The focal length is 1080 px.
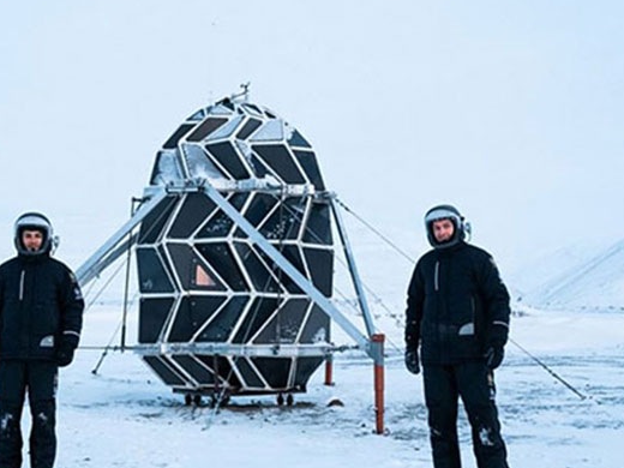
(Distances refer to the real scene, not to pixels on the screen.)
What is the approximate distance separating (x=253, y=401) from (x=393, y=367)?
8823mm

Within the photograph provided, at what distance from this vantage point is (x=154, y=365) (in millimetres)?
15264

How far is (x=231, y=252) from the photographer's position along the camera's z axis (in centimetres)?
1472

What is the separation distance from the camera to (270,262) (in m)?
14.9

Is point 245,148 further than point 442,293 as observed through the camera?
Yes

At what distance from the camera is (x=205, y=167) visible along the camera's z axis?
15.3 metres

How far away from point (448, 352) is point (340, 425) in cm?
577

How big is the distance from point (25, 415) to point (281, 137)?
18.2ft

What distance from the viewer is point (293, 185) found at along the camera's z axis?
49.3ft

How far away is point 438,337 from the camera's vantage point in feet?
24.6

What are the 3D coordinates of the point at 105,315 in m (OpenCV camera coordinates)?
(-8.33, 3.26, 43.29)

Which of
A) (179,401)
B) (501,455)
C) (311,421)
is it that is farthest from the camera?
(179,401)

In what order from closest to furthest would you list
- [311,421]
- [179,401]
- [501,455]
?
[501,455] → [311,421] → [179,401]

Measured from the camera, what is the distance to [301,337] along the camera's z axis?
1529 cm

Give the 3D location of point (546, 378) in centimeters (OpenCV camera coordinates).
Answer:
(429, 265, 2006)

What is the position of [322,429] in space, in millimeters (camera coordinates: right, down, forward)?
(118, 2264, 12592)

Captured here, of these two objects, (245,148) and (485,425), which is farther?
(245,148)

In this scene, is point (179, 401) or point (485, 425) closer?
point (485, 425)

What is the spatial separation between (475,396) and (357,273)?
774cm

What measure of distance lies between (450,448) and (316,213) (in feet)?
26.9

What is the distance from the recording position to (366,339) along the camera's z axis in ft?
43.2

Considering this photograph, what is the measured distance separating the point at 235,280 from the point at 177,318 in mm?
985

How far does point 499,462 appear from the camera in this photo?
23.9 feet
